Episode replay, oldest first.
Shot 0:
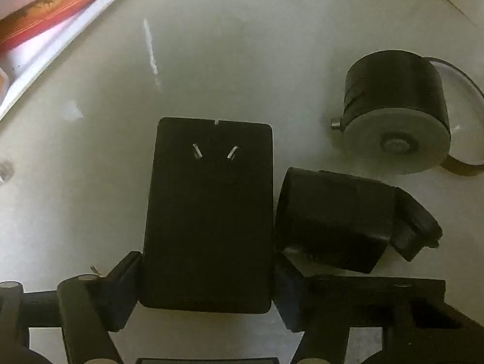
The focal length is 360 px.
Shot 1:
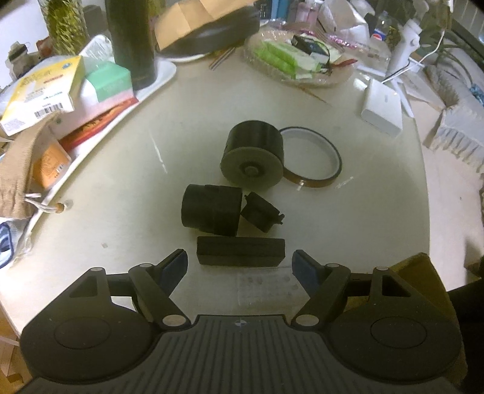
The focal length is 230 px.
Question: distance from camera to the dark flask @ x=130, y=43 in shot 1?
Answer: Around 9.4 inches.

